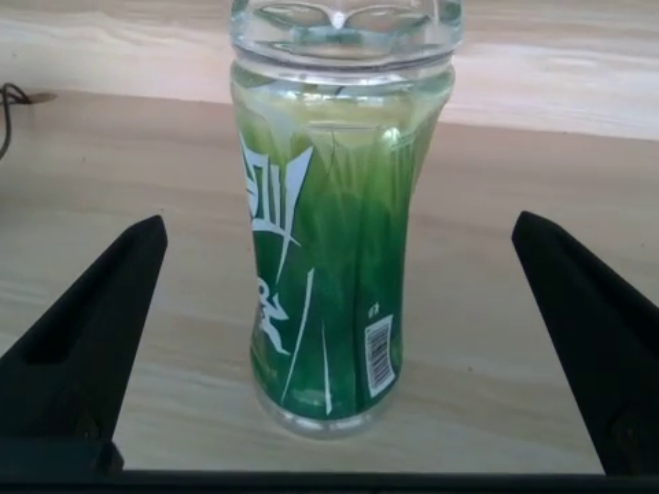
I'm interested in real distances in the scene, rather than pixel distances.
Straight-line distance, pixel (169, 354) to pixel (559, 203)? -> 329 millimetres
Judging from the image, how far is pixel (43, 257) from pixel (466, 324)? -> 293 millimetres
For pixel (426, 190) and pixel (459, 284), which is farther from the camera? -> pixel (426, 190)
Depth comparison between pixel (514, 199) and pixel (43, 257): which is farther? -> pixel (514, 199)
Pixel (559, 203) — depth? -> 387 millimetres
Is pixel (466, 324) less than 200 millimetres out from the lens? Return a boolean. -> false
